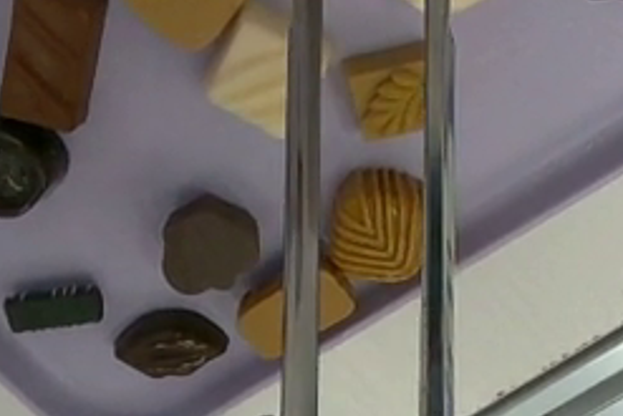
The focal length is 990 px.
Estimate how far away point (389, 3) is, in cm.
25.0
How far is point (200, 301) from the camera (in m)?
0.290
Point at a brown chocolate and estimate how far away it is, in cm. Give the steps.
Position in the image: (59, 16)
Endpoints: (9, 44), (96, 59)
Span in pixels = sqrt((96 - 9)^2 + (59 - 44)^2) = 88 px
Physical span: about 2.0 cm
Distance from the camera = focal length * physical span / span in pixels = 990 * 2.0 / 88 = 22.5 cm
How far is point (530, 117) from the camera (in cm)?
26.9
